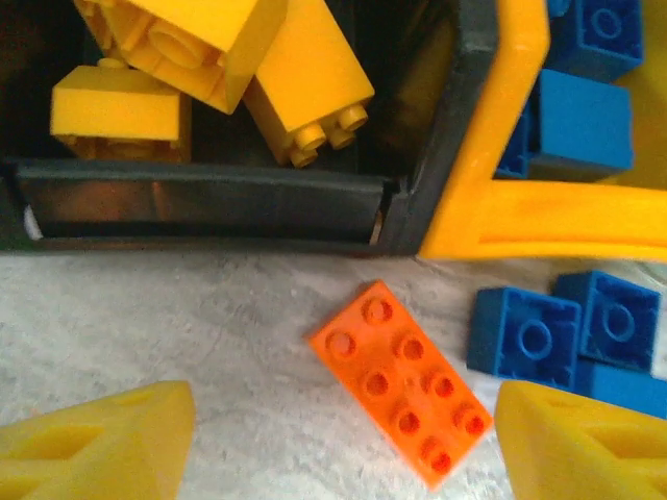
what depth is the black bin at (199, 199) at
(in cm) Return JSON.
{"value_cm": 10.7}
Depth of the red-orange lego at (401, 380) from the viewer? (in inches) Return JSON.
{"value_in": 5.2}
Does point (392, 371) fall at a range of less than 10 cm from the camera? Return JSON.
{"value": false}
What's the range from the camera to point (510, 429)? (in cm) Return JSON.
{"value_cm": 8.6}
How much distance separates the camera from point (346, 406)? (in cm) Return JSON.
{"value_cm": 14.6}
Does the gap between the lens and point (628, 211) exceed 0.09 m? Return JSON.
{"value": true}
